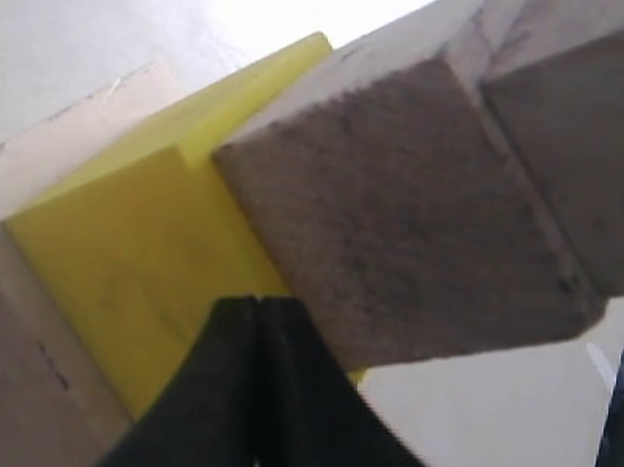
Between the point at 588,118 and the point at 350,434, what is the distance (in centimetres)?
5.6

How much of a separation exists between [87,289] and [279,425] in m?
0.091

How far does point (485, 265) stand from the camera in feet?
0.415

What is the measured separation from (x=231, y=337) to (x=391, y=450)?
0.029 meters

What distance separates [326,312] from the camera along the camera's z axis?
14.9 cm

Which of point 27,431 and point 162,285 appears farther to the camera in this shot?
point 27,431

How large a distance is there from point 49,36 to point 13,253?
0.476 ft

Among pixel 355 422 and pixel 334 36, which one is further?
pixel 334 36

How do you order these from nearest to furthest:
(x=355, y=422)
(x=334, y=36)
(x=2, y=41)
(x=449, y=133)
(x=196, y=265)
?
(x=355, y=422) < (x=449, y=133) < (x=196, y=265) < (x=2, y=41) < (x=334, y=36)

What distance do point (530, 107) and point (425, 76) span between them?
15 millimetres

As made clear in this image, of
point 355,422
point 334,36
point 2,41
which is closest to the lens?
point 355,422

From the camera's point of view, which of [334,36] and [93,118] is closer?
[93,118]

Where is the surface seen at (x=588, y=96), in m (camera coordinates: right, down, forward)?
(0.037, -0.019, 0.107)

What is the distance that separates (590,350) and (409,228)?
509 millimetres

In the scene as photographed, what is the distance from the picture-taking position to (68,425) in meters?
0.188

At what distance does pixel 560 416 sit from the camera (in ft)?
1.746

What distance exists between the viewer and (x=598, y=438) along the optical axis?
566 mm

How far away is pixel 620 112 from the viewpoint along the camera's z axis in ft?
0.349

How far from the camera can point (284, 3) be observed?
0.407 metres

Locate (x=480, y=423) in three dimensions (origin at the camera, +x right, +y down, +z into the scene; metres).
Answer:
(0.093, 0.105, 0.457)

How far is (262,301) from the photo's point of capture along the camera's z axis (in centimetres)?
11.6

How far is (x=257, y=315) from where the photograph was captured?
0.359 ft

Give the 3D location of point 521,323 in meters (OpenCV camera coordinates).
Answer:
(0.034, 0.014, 0.131)
